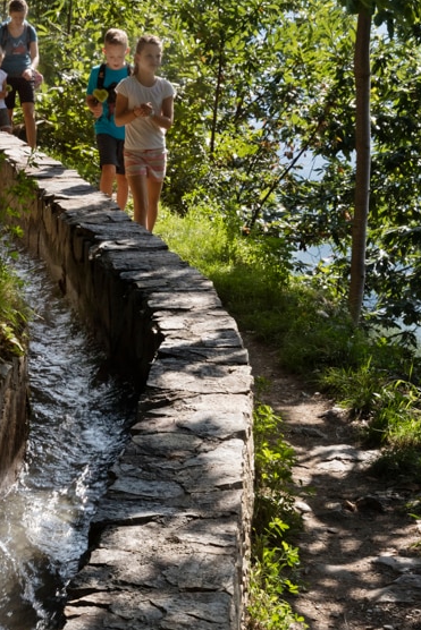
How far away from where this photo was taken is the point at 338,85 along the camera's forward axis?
1267 centimetres

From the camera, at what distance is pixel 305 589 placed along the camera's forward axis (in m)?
4.85

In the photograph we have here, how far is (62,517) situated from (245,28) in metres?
8.90

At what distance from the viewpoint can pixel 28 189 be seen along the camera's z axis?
6.97 m

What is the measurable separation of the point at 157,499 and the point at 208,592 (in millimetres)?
781

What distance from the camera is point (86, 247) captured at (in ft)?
26.9

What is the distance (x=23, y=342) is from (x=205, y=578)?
9.50 ft

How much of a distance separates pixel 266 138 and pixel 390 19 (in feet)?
21.8

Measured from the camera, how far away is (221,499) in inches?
163

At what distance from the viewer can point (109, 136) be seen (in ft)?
30.5

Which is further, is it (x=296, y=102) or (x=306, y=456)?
(x=296, y=102)

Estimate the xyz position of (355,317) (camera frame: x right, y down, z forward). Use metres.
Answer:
(1.12, 0.04, 8.50)

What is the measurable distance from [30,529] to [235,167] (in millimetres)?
9205

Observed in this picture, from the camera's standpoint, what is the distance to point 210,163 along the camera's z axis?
13309mm

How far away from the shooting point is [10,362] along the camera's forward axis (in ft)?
17.9

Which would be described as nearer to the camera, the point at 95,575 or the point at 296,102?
the point at 95,575

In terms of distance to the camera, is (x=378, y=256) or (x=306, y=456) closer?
(x=306, y=456)

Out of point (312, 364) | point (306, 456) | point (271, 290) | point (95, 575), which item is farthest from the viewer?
point (271, 290)

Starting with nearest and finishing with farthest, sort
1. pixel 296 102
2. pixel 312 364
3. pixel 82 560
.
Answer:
1. pixel 82 560
2. pixel 312 364
3. pixel 296 102

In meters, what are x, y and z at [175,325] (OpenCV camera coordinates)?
(-0.21, 0.07, 6.31)

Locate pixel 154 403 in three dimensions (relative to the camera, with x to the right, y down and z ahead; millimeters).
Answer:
(-273, 438, 5241)

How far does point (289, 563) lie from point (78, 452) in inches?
61.8

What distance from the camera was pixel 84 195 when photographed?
9856 mm
